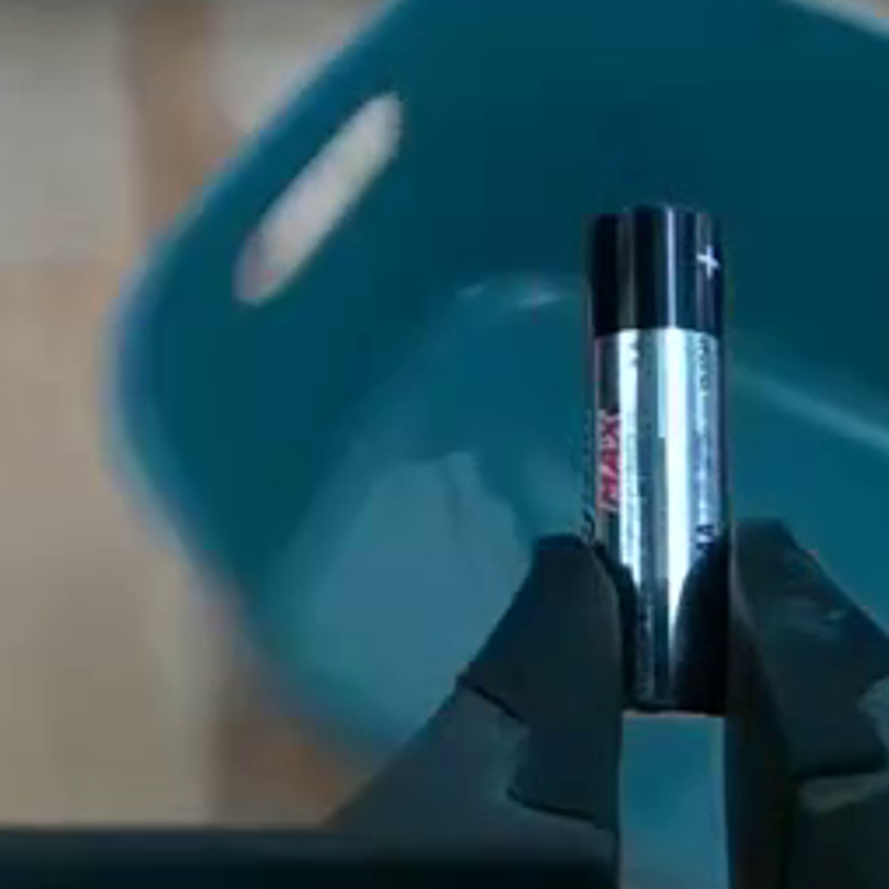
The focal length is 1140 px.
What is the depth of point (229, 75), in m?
0.283
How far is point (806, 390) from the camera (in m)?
0.236
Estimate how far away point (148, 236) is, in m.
0.247
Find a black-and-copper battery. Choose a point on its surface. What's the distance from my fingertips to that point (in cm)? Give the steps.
Where the fingertips would meet: at (610, 593), depth ≈ 10.9 cm
Black-and-copper battery: at (659, 257), depth ≈ 10.3 cm
Forward = object depth - fingertip depth = 10.3 - 10.9 = -0.6 cm
Right of the fingertips ≈ 0.4 cm
Down from the fingertips ≈ -3.2 cm
Total distance = √(forward² + right² + down²) = √((-0.6)² + 0.4² + (-3.2)²) = 3.3 cm
